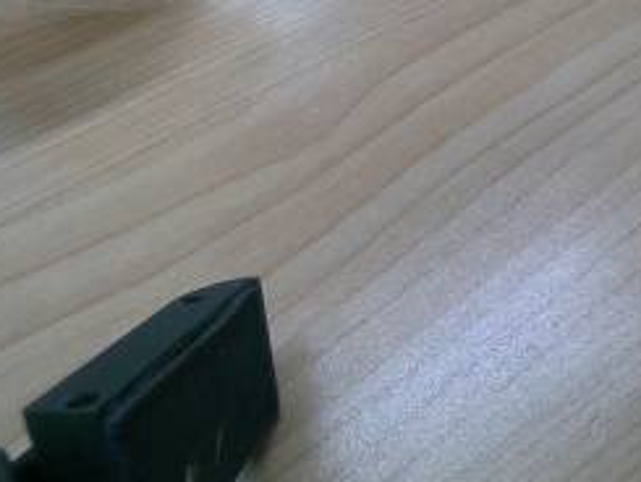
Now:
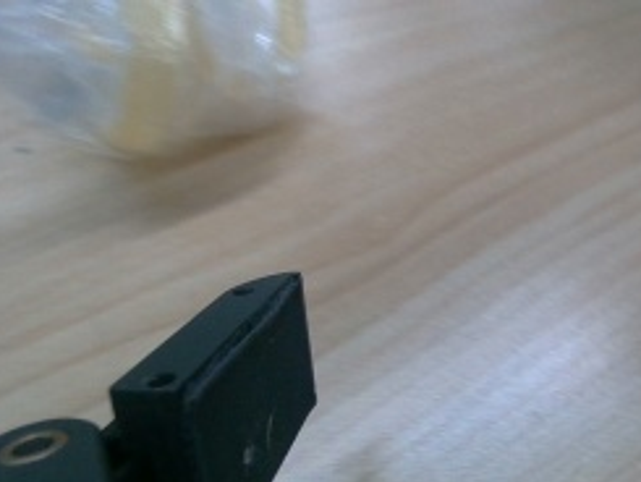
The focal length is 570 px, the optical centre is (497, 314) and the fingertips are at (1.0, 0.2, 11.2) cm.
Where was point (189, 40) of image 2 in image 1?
out of view
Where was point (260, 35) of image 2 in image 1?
out of view
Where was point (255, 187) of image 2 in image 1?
[144, 81]
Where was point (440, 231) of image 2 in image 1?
[393, 119]
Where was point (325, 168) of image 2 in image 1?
[236, 51]
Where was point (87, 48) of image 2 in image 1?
out of view
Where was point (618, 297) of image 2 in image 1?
[633, 185]
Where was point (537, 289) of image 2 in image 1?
[525, 182]
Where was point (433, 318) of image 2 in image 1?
[389, 230]
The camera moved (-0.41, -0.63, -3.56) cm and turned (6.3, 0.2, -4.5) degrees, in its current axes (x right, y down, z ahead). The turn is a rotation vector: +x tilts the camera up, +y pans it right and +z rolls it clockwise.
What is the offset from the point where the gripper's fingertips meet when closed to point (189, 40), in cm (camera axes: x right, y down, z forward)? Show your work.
In image 1: out of view, so can't triangulate
Estimated depth ≈ 13.8 cm
Right of the camera = (x − centre x) × depth / focal length = (189 − 497) × 13.8 / 570 = -7.5 cm
Down from the camera = (y − centre y) × depth / focal length = (40 − 314) × 13.8 / 570 = -6.6 cm
Offset = (right, down, depth) − fingertips = (-7.5, -6.6, 13.8) − (1.0, 0.2, 11.2) = (-8.5, -6.8, 2.6) cm
Between the fingers? no
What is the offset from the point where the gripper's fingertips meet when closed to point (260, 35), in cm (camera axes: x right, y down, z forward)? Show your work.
In image 1: out of view, so can't triangulate
Estimated depth ≈ 16.0 cm
Right of the camera = (x − centre x) × depth / focal length = (260 − 497) × 16.0 / 570 = -6.7 cm
Down from the camera = (y − centre y) × depth / focal length = (35 − 314) × 16.0 / 570 = -7.8 cm
Offset = (right, down, depth) − fingertips = (-6.7, -7.8, 16.0) − (1.0, 0.2, 11.2) = (-7.7, -8.0, 4.8) cm
Between the fingers? no
